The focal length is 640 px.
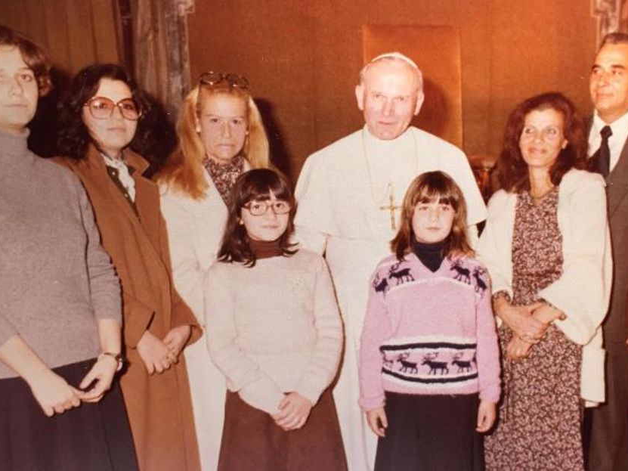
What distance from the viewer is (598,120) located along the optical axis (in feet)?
9.26

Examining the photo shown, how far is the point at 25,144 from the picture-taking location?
6.84 feet

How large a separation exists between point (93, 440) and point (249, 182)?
3.48ft

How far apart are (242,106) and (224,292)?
30.8 inches

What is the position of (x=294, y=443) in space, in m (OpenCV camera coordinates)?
(-0.08, 0.82, 2.52)

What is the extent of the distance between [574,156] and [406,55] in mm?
2172

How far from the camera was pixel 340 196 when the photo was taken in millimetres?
2876

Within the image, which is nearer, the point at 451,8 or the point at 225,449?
the point at 225,449

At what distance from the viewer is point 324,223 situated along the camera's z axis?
9.33 ft

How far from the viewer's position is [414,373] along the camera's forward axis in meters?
2.43

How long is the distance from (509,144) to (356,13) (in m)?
2.16

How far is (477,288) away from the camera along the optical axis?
2.45 meters

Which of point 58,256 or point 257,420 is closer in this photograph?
point 58,256

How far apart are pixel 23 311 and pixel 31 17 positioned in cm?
271

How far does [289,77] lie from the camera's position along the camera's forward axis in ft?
14.7

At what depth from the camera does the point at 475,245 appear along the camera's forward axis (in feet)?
8.93

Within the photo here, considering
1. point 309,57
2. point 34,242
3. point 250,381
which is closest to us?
point 34,242

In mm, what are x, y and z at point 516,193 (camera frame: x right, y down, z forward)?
(862, -180, 2686)

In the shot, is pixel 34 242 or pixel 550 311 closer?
pixel 34 242

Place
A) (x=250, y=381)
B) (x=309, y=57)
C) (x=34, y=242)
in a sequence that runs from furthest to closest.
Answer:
(x=309, y=57) → (x=250, y=381) → (x=34, y=242)

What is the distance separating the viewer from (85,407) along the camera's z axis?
2184mm

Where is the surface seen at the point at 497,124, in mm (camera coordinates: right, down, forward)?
(1411, -854, 4855)

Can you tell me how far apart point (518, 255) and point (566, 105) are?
64 cm
